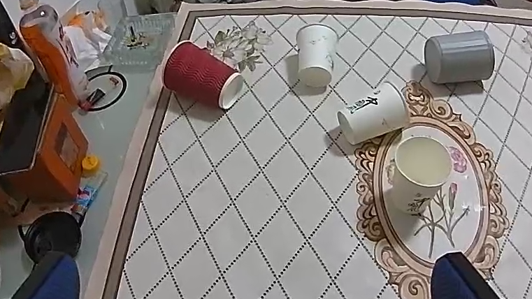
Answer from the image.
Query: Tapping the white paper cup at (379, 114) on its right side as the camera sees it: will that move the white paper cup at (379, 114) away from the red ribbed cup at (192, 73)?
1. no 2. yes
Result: 1
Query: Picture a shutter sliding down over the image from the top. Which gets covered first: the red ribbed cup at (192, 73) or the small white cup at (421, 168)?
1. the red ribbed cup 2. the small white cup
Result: 1
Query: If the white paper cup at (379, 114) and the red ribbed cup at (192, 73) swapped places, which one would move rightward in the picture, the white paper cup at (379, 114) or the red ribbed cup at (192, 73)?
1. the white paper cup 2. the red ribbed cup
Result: 2
